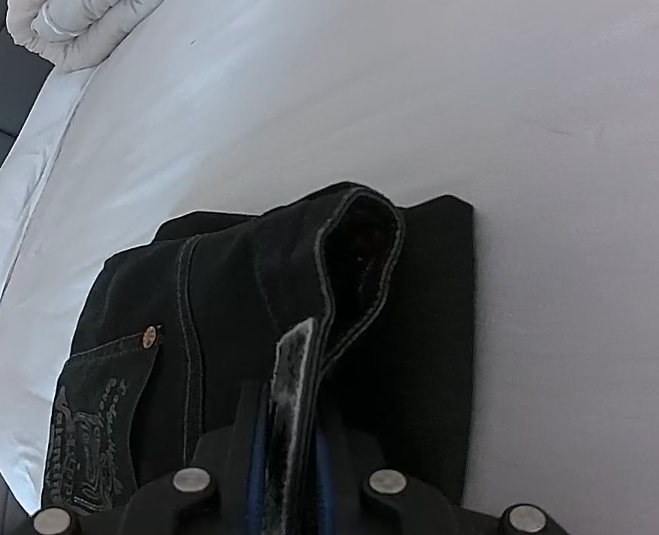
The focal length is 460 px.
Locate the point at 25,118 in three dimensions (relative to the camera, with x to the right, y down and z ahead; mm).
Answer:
(-1028, -524, 1288)

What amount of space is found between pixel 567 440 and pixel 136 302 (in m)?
0.197

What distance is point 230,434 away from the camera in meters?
0.097

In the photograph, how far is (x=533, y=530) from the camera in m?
0.070

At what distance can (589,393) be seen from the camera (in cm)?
10.2

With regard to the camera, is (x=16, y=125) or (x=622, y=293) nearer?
(x=622, y=293)

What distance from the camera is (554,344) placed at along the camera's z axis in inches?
4.48

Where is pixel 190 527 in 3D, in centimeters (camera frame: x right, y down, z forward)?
(-2.4, 4.7, 7.1)

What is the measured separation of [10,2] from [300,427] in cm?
139.0

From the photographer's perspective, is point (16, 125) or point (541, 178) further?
point (16, 125)

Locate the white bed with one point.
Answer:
(510, 52)

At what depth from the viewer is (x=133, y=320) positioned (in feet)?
0.707

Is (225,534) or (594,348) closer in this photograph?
(225,534)

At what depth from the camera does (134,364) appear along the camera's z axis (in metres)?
0.203

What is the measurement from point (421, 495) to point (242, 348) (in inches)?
3.86

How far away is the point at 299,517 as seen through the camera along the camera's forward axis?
3.72 inches

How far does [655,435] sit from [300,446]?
3.41 inches

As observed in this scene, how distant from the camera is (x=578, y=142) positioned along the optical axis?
130 millimetres
